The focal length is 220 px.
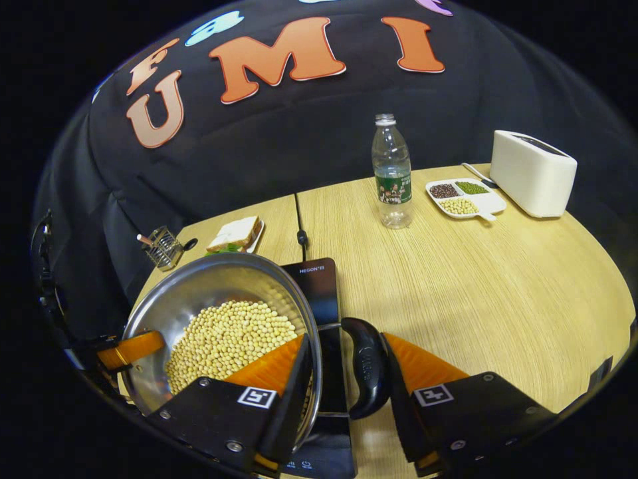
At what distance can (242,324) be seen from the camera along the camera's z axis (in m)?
0.214

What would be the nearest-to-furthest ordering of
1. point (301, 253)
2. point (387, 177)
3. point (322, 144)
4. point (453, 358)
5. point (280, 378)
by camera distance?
point (280, 378) < point (453, 358) < point (387, 177) < point (301, 253) < point (322, 144)

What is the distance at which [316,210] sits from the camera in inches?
19.34

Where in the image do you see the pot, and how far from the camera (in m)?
(208, 285), 0.242 m

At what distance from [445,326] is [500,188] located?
1.444ft

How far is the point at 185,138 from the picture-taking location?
50.2cm

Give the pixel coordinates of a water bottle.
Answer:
[392,173]

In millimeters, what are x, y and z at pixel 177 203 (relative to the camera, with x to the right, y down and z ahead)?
(-551, -158, 679)

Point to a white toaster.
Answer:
(532, 173)

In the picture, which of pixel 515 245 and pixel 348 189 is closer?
pixel 515 245

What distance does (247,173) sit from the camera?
62.5cm

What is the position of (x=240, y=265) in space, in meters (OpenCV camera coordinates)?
(-0.089, 0.032, 0.226)

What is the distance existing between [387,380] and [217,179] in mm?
730

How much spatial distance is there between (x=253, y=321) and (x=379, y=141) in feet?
1.077

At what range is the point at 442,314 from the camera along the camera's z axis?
8.16 inches

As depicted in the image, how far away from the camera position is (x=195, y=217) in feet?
2.396

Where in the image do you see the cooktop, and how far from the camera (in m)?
(319, 285), 0.243 m

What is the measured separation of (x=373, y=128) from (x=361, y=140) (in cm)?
6.0

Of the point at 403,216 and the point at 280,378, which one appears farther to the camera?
the point at 403,216

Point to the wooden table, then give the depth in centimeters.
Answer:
(480, 280), 22.2 centimeters

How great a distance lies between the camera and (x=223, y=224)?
1.901ft

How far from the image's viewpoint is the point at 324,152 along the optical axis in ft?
1.951
